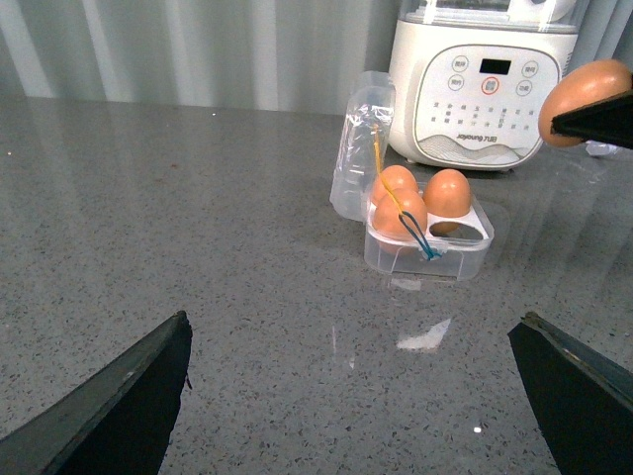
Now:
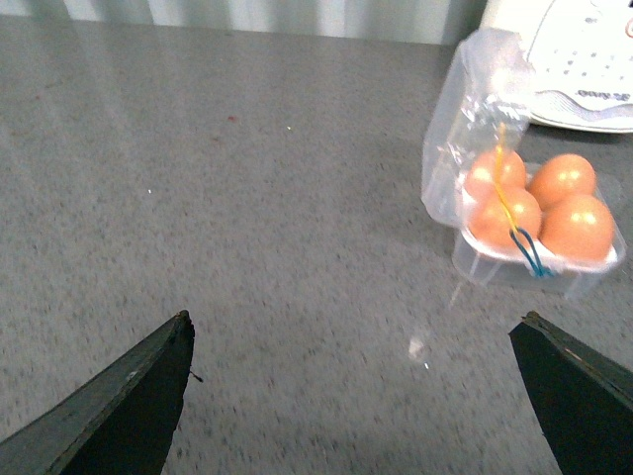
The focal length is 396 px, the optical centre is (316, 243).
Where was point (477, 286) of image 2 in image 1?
[384, 275]
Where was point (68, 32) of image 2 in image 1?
[22, 105]
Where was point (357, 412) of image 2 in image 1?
[277, 368]
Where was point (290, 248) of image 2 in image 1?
[222, 255]
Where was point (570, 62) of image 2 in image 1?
[448, 113]
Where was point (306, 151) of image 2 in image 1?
[240, 188]
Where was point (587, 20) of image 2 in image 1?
[453, 81]
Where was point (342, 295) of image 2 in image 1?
[267, 286]
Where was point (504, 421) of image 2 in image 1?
[406, 366]
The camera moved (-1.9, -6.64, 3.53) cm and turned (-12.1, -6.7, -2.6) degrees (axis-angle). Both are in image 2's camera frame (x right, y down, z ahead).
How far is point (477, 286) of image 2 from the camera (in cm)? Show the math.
Same point in image 1: (384, 275)
Lens distortion: small
With the camera's turn undone = (384, 275) rotated by (12.1, 6.7, 2.6) degrees = (434, 195)
Shift in y = 195 - 286 = -91 px
Pixels from centre = 195 - 243 = -48 px
Depth = (focal length * move down - pixels from centre * move ahead) / shift = (396 * (-6.64) - (-48) * 3.53) / (-91) = (-2629.44 - (-169.44)) / (-91) = -2460 / (-91) = 27.0 cm
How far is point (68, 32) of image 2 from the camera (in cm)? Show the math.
Same point in image 1: (22, 105)
Lens distortion: small
With the camera's turn undone = (22, 105) rotated by (12.1, 6.7, 2.6) degrees = (72, 5)
Shift in y = 5 - 32 = -27 px
Pixels from centre = 5 - 243 = -238 px
Depth = (focal length * move down - pixels from centre * move ahead) / shift = (396 * (-6.64) - (-238) * 3.53) / (-27) = (-2629.44 - (-840.14)) / (-27) = -1789.3 / (-27) = 66.3 cm
